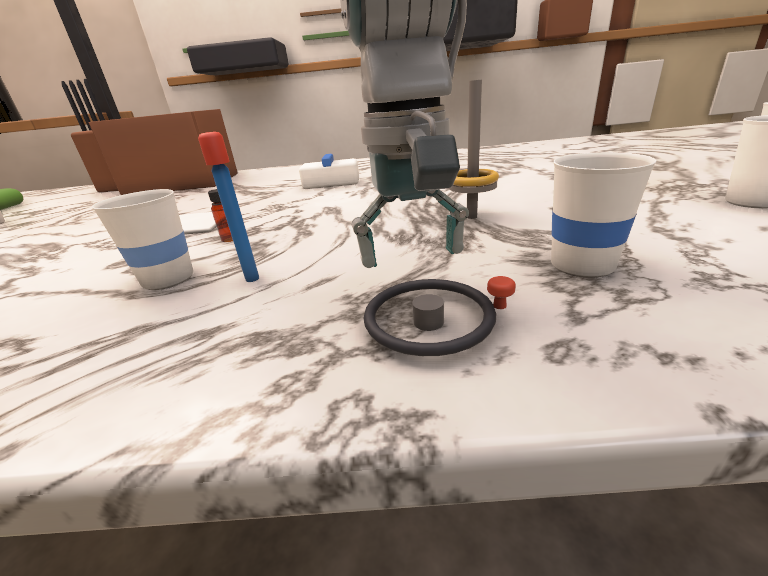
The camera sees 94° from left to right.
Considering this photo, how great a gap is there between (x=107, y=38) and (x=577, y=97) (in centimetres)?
185.7

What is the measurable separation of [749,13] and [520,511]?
6.325 ft

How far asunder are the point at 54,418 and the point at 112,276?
271 millimetres

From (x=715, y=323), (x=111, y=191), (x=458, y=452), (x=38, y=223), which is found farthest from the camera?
(x=111, y=191)

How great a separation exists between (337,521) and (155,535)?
47.6cm

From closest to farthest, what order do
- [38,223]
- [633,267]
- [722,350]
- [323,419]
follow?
[323,419] → [722,350] → [633,267] → [38,223]

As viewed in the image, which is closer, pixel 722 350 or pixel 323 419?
pixel 323 419

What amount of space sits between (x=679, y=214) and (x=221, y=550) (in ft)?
3.81

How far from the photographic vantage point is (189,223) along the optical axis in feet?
2.05

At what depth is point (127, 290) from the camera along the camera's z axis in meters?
0.42

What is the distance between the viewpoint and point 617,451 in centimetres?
19.5

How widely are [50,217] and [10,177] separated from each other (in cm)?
129.3

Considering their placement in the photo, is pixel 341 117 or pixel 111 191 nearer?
pixel 111 191

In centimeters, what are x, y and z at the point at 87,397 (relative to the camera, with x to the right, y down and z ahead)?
(-21.7, 8.0, 26.3)

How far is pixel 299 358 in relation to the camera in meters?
0.28

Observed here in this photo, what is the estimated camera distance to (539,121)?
147.8 cm

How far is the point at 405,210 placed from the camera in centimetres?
60.4

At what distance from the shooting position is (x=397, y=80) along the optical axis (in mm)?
241

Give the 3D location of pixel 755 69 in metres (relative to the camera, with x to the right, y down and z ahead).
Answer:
(1.451, -0.854, 1.400)

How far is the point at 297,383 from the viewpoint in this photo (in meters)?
0.26

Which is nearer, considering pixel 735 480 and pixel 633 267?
pixel 735 480

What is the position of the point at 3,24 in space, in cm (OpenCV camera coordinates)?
(-144.1, -99.8, 135.7)

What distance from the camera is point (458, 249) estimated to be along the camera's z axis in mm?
333
